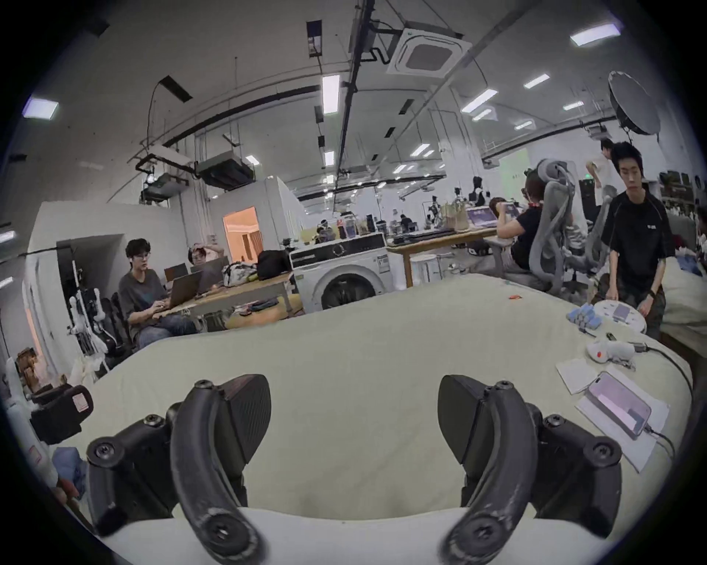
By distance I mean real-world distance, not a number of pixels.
Please give distance of the spot at pixel (282, 416) from the spot at pixel (274, 425). No need to be exact.
Answer: That's roughly 3 cm.
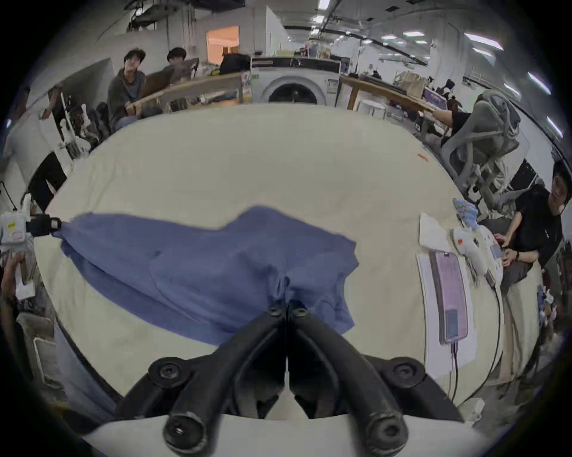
Please give distance of the spot at pixel (252, 112) from the spot at pixel (257, 180). No need to be exact.
Answer: That's roughly 53 cm.
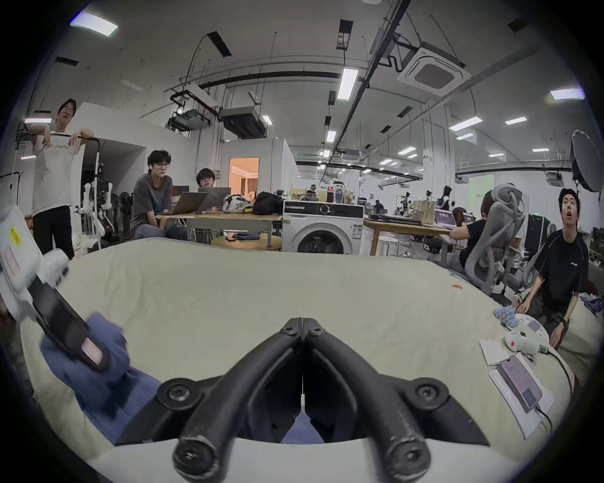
Please give distance of the spot at pixel (168, 348) from the spot at pixel (178, 274). No need to be exact.
Answer: That's roughly 39 cm.
